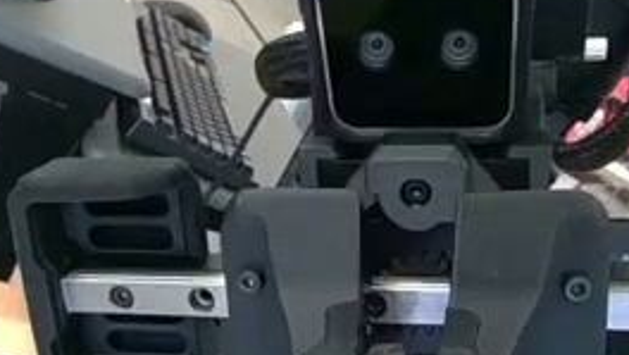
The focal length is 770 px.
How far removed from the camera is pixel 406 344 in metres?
0.17

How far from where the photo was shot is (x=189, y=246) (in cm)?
18.7

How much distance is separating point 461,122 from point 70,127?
0.65m

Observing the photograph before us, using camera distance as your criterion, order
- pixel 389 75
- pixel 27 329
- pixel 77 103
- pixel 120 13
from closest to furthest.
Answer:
pixel 389 75, pixel 27 329, pixel 77 103, pixel 120 13

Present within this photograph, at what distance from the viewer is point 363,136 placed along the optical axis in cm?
18.2

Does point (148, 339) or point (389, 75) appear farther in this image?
point (148, 339)

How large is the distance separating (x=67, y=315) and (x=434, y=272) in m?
0.09

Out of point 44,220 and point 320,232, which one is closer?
point 320,232

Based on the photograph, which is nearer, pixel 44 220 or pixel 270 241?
pixel 270 241

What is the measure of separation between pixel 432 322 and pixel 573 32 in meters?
0.09

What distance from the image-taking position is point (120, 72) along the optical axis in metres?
0.77

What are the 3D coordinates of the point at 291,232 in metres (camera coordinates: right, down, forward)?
(-0.004, 0.011, 0.156)

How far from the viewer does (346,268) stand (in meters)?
0.15

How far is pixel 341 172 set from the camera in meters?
0.18

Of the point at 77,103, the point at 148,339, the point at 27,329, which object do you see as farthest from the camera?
the point at 77,103

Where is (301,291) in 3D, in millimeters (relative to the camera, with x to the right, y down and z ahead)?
(-2, 23, 153)

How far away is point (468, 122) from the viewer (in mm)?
180

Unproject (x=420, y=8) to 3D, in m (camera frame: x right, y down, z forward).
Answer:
(0.023, -0.035, 0.166)

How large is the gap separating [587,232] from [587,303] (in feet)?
0.05

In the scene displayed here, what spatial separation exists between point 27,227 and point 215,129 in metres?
0.69

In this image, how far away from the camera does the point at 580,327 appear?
15.1cm

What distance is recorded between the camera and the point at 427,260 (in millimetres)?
171

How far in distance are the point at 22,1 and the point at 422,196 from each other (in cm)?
70.5
